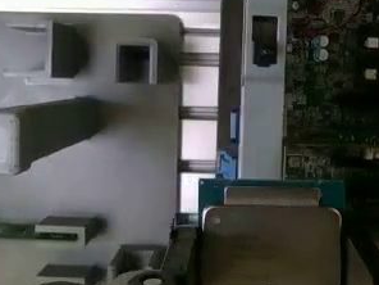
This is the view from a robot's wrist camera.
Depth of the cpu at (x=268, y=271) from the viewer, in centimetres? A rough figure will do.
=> 16
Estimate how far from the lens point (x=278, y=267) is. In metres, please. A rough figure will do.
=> 0.16
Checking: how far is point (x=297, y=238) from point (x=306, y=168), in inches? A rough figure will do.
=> 8
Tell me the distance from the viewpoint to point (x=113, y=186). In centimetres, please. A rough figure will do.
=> 38
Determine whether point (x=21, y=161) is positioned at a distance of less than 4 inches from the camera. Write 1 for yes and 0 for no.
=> 0
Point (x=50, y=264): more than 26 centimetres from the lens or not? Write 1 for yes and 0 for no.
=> 1
